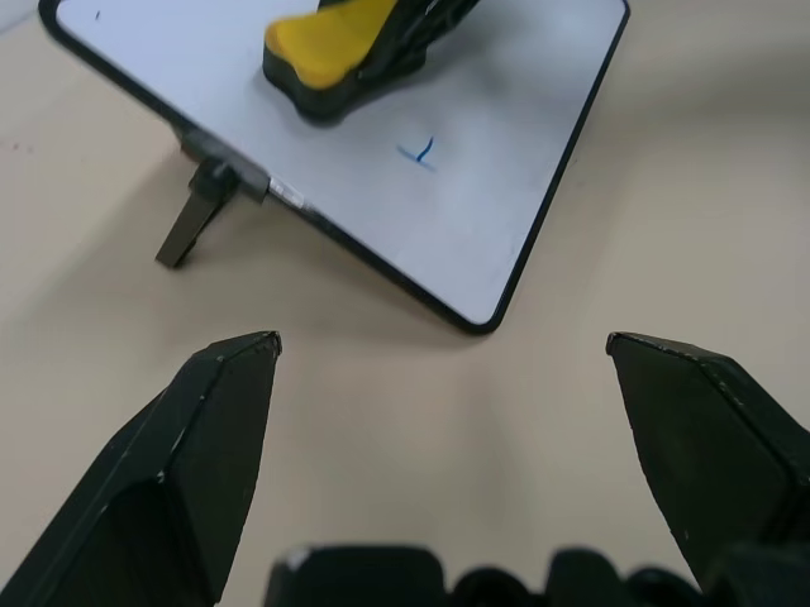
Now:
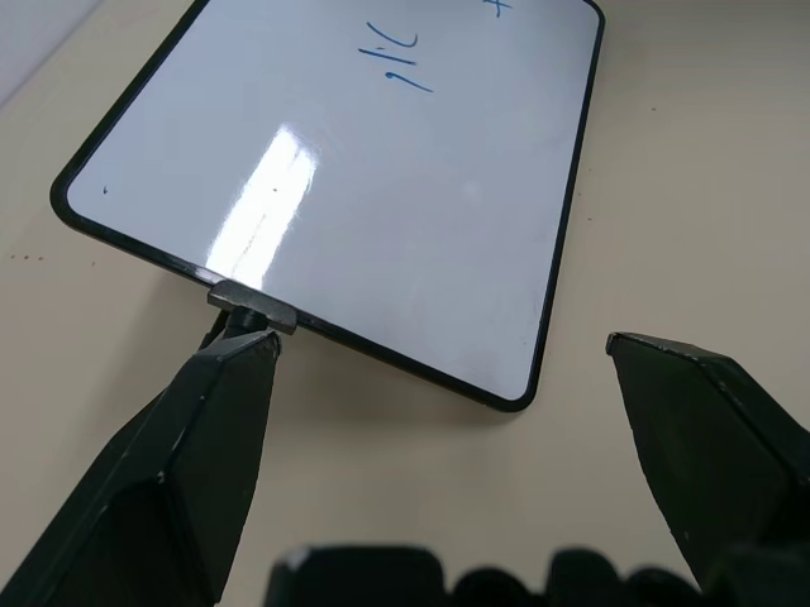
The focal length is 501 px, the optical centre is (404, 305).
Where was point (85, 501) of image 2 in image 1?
on the gripper
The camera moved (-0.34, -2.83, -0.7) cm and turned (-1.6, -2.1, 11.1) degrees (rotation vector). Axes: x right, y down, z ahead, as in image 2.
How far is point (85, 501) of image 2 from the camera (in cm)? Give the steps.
Same point in image 1: it moves with the camera, so can't triangulate
Depth by eye ≈ 5.6 cm
